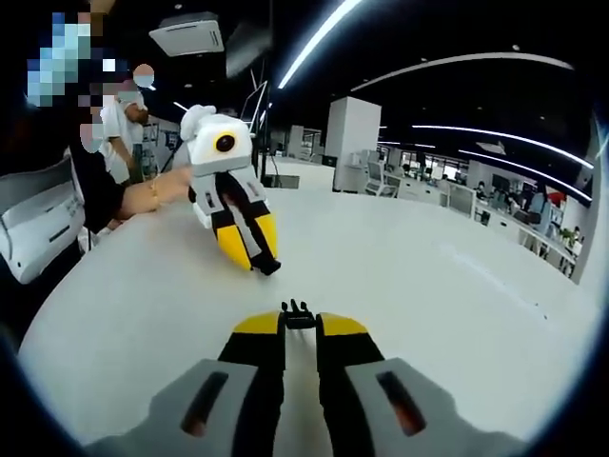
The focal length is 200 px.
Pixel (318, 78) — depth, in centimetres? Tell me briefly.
Pixel (318, 78) lies at roughly 319.9 cm from the camera.
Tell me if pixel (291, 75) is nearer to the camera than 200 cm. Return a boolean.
False
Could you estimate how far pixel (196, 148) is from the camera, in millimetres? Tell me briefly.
Pixel (196, 148) sits 170 mm from the camera.
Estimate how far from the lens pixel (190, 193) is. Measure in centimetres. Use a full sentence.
Seen from the camera, pixel (190, 193) lies at a depth of 21.3 cm.
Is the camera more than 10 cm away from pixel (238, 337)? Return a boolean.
False
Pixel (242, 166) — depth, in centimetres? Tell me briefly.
The depth of pixel (242, 166) is 21.8 cm.
